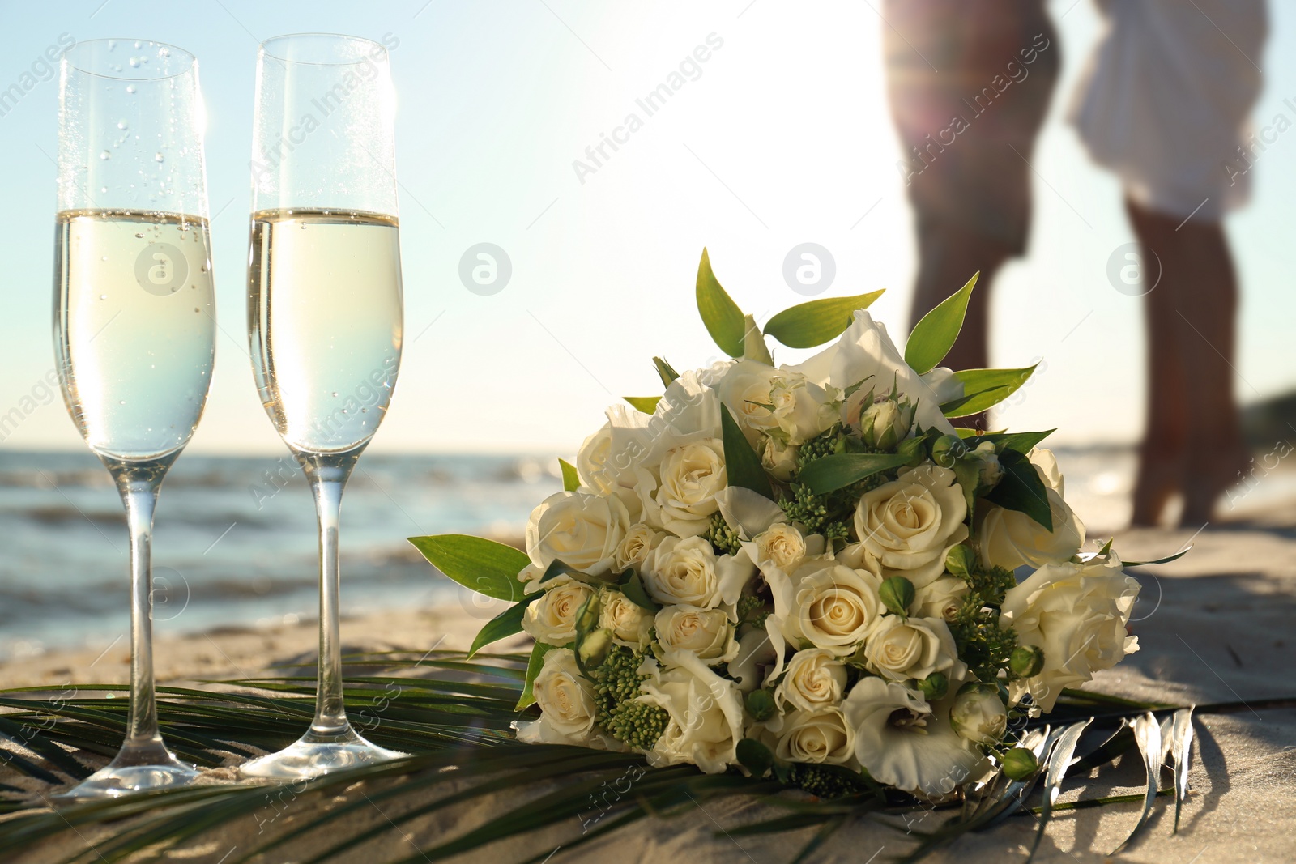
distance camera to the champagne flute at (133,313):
15.9in.
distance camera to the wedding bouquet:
16.2in.
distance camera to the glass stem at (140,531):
16.1in.
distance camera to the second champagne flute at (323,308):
16.7in.
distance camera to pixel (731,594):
16.0in.
